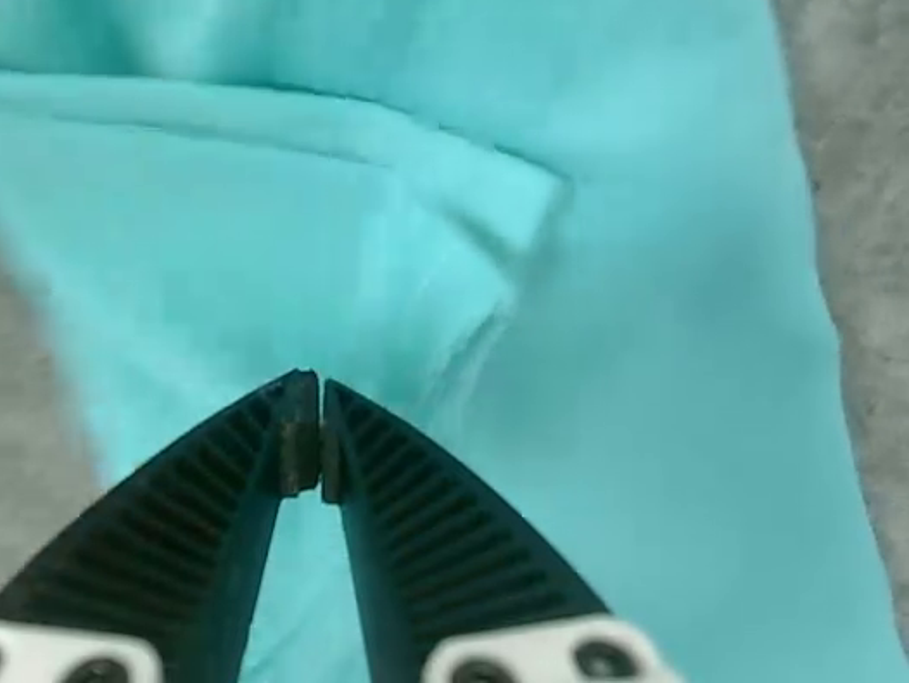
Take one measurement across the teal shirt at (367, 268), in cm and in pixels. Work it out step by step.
True size ≈ 14.9 cm
Edge pixels: (11, 268), (816, 268)
Size in the image = 816 − 11 = 805 px
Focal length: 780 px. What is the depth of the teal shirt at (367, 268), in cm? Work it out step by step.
Depth = focal length × true size ÷ size in the image = 780 × 14.9 ÷ 805 = 14.4 cm
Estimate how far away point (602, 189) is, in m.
0.132
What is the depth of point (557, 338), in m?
0.144
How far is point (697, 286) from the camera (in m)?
0.139
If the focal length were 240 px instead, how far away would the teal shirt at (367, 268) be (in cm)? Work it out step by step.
Depth = focal length × true size ÷ size in the image = 240 × 14.9 ÷ 805 = 4.4 cm
